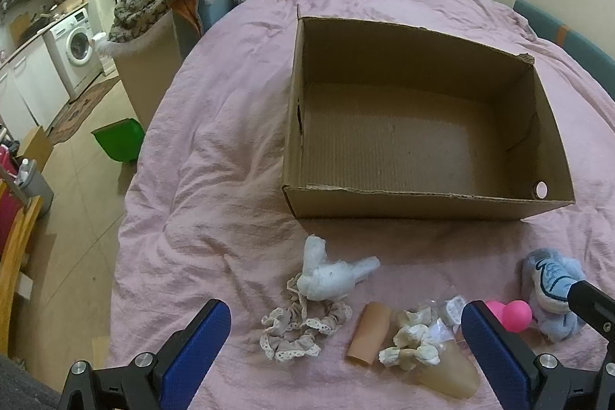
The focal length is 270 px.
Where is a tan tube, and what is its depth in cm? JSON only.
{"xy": [370, 334], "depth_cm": 20.0}
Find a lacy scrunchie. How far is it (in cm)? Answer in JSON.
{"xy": [297, 328], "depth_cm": 19.5}
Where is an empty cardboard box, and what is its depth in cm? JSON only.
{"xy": [421, 203], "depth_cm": 21.0}
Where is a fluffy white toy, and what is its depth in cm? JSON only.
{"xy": [328, 274], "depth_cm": 19.5}
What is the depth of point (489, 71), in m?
0.271
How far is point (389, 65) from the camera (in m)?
0.284
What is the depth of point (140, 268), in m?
0.227
